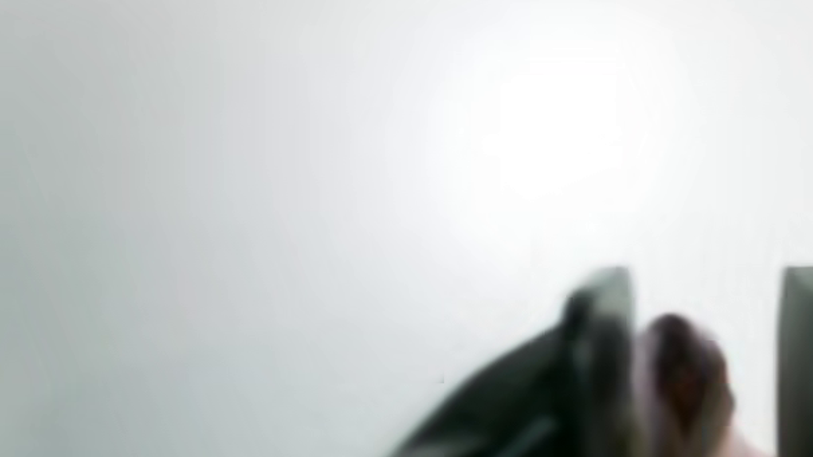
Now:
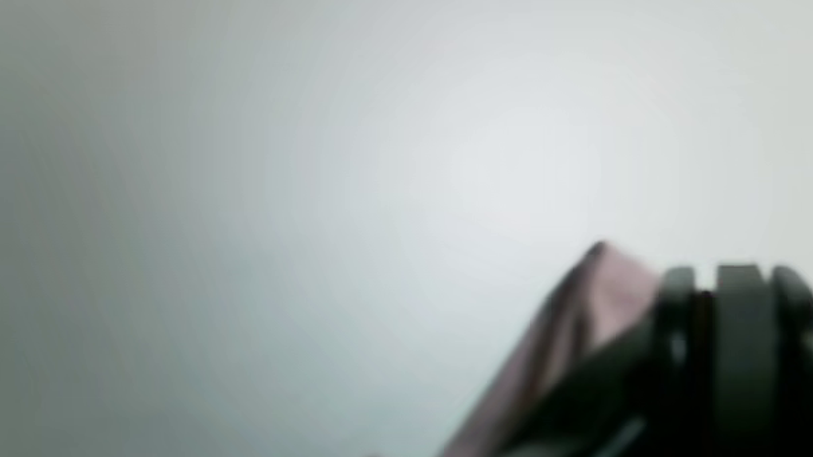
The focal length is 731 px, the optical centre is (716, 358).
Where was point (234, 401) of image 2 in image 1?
out of view
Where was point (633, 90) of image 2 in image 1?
[592, 118]
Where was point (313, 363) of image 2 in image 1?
out of view
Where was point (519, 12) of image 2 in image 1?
[433, 19]
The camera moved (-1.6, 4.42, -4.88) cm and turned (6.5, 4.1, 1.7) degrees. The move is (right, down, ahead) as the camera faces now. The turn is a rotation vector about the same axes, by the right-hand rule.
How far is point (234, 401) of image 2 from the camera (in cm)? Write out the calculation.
In image 1: out of view, so can't triangulate
Estimated depth ≈ 15.2 cm
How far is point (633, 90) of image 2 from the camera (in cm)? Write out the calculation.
In image 1: (592, 118)
Lens distortion: small
Without the rotation = (592, 118) rotated by (-6.5, -4.1, -1.7) degrees = (536, 209)
Disparity in y = 209 − 90 = 119 px
Pixels from centre = 209 − 358 = -149 px
Depth = (focal length × move down − pixels from centre × move ahead) ÷ disparity = (731 × 4.42 − (-149) × (-4.88)) ÷ 119 = (3231.02 − 727.12) ÷ 119 = 2503.9 ÷ 119 = 21.0 cm
